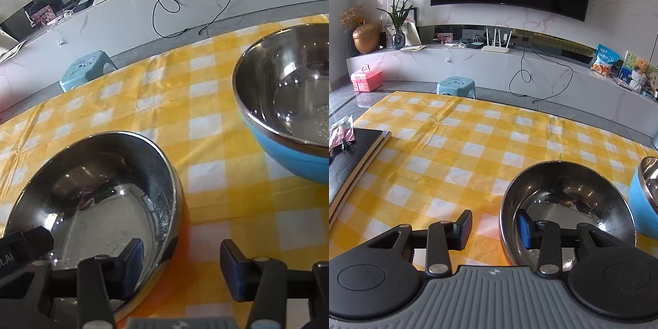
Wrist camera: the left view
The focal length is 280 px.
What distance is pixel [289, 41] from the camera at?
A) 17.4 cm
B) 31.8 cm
A) 17.4 cm
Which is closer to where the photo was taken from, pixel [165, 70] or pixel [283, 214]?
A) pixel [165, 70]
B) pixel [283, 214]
B) pixel [283, 214]
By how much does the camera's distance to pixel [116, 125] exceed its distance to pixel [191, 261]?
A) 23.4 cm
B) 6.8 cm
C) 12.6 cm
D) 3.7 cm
C) 12.6 cm
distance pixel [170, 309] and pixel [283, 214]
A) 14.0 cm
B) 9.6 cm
B) 9.6 cm
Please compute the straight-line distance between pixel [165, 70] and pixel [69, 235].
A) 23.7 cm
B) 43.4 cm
A) 23.7 cm
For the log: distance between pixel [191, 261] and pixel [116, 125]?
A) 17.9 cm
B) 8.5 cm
A) 17.9 cm
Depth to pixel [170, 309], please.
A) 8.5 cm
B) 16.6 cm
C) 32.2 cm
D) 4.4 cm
B) 16.6 cm
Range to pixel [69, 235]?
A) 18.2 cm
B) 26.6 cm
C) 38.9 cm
A) 18.2 cm
